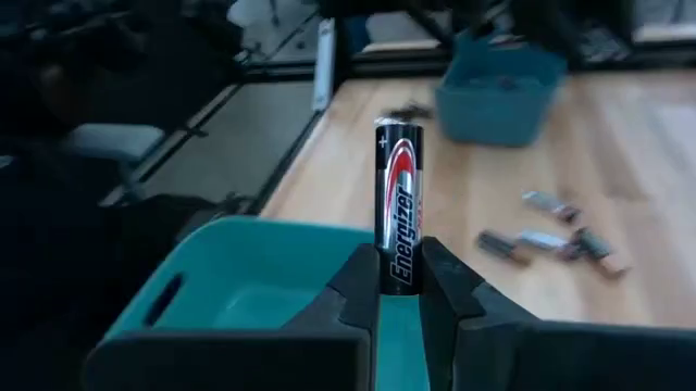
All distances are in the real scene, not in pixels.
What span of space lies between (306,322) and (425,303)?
3.5 cm

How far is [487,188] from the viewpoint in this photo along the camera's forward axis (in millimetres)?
386

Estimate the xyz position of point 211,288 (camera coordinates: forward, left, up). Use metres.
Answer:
(0.306, 0.125, -0.080)

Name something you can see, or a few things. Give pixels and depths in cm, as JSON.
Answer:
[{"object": "black-and-silver battery", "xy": [396, 186], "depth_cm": 10.3}]

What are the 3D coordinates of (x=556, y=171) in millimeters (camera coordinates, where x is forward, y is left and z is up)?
(389, -225, 29)

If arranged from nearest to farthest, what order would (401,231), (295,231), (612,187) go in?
(401,231), (295,231), (612,187)

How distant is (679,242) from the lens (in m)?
0.298

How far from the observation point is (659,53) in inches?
20.13

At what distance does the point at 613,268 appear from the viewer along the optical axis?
0.940 feet

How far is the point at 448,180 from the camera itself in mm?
406

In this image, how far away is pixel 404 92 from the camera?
589mm

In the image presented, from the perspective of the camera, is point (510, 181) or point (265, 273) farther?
point (510, 181)

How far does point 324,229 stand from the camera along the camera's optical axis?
0.272 m

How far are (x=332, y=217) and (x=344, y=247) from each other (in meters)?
0.120

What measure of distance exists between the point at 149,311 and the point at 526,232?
0.320 m

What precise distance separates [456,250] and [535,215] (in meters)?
0.091

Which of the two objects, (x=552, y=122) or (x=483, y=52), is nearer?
(x=552, y=122)

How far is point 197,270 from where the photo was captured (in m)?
0.293
